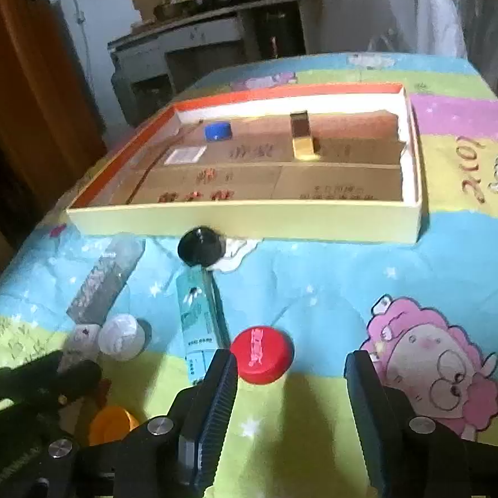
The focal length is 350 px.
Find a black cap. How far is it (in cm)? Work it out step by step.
Position in the image: (202, 247)
Endpoints: (185, 263), (216, 232)
Size in pixels = sqrt((216 - 185)^2 + (263 - 232)^2) = 44 px
Physical size: about 3.0 cm
Distance = focal length * physical size / size in pixels = 350 * 3.0 / 44 = 23.9 cm
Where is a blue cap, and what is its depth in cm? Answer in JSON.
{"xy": [218, 131], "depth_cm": 35.5}
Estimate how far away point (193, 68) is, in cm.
182.1
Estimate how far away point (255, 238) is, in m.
0.242
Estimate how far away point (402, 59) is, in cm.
52.5
